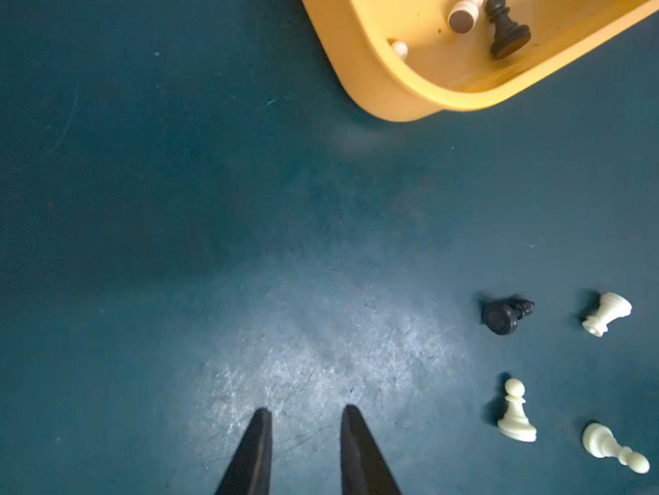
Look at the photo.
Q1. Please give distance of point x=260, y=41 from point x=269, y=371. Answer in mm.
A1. 188 mm

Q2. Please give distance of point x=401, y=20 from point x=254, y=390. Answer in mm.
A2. 240 mm

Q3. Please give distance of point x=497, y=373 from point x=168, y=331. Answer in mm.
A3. 224 mm

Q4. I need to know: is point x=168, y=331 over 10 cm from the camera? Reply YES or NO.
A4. YES

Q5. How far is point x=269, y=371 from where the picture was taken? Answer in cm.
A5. 20.3 cm

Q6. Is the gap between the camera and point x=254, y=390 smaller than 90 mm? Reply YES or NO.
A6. NO

